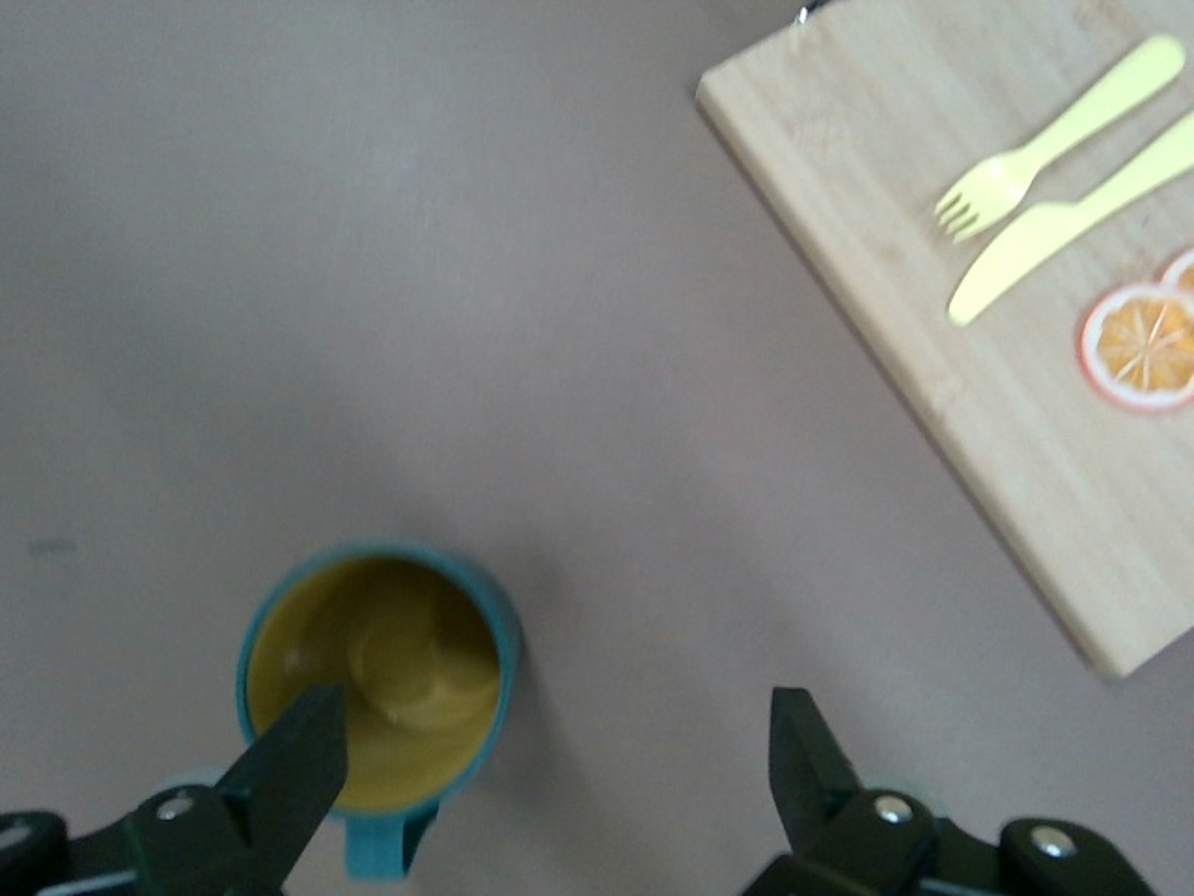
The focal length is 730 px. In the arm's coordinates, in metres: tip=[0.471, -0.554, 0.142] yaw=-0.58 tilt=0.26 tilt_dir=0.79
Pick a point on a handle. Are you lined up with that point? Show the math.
Handle: pixel (1153, 64)
Going straight down, the gripper lands at: (563, 658)
Error right in the image ≈ 0.284 m
Error up in the image ≈ 0.271 m
Image right, in the arm's axes = (cos(yaw), sin(yaw)) = (cos(-0.58), sin(-0.58)) = (0.836, -0.548)
Image up, in the arm's axes = (-sin(yaw), cos(yaw)) = (0.548, 0.836)
Move = error right × image right + error up × image up = 0.284 × (0.836, -0.548) + 0.271 × (0.548, 0.836) = (0.386, 0.071) m
Goal = tip + move = (0.471, -0.554) + (0.386, 0.071) = (0.857, -0.483) m
Length of the move = √(0.386² + 0.071²) = 0.392 m
Lined up (within 0.02 m)? 0.392 ≥ 0.02, so no
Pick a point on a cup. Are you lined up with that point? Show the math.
Cup: pixel (403, 624)
Going straight down, the gripper lands at: (563, 658)
Error right in the image ≈ -0.069 m
Error up in the image ≈ 0.016 m
Image right, in the arm's axes = (cos(yaw), sin(yaw)) = (cos(-0.58), sin(-0.58)) = (0.836, -0.548)
Image up, in the arm's axes = (-sin(yaw), cos(yaw)) = (0.548, 0.836)
Move = error right × image right + error up × image up = -0.069 × (0.836, -0.548) + 0.016 × (0.548, 0.836) = (-0.049, 0.051) m
Goal = tip + move = (0.471, -0.554) + (-0.049, 0.051) = (0.422, -0.503) m
Length of the move = √((-0.049)² + 0.051²) = 0.071 m
Lined up (within 0.02 m)? 0.071 ≥ 0.02, so no
